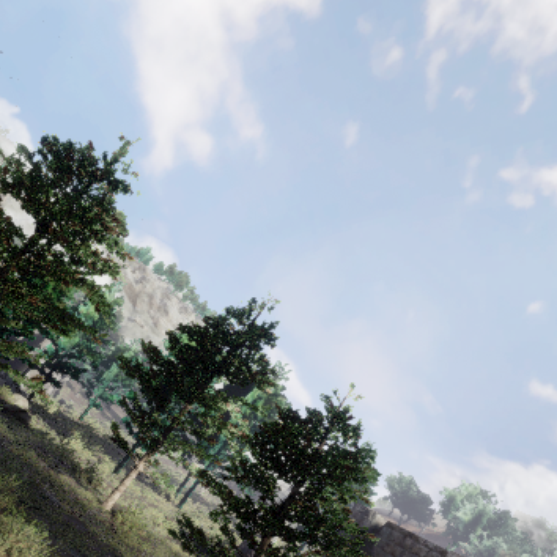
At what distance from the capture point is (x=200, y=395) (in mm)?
19435

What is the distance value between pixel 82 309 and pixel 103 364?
38.2ft

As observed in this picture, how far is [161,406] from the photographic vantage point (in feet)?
69.7

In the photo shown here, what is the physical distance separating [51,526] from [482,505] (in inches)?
3144

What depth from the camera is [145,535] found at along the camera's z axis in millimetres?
18565

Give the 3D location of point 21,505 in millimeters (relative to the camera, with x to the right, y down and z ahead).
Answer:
(-7288, 6465, 12583)

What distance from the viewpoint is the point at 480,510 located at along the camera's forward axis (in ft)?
257

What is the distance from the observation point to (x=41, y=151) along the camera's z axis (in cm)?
1437

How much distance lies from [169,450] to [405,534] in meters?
10.4

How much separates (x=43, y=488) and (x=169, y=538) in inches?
289

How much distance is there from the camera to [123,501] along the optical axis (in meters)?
22.2

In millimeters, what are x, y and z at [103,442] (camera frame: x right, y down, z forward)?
(-13407, 12608, 35428)

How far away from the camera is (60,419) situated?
33.4 meters

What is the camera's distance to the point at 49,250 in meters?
13.9

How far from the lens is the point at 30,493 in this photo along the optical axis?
47.1 ft

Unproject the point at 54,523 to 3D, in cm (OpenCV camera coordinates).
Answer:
(-692, 759, 1383)
